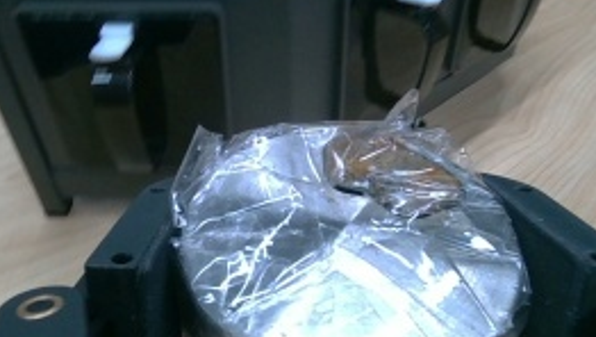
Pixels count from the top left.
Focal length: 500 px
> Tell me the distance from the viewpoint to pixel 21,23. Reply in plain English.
Relative to the camera, pixel 21,23 sits at a depth of 20.4cm.
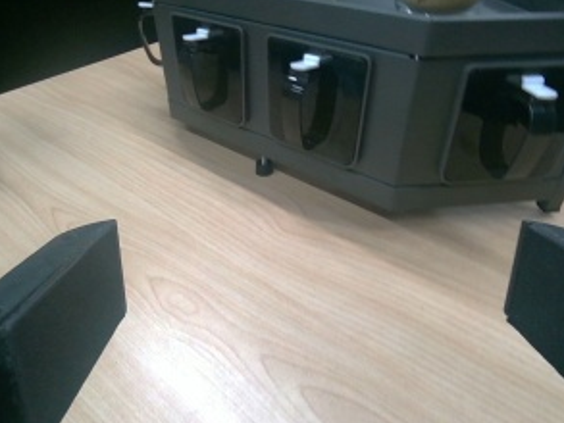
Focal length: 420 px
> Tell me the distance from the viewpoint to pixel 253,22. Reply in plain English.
Relative to the camera, pixel 253,22 sits at a depth of 30.9cm.
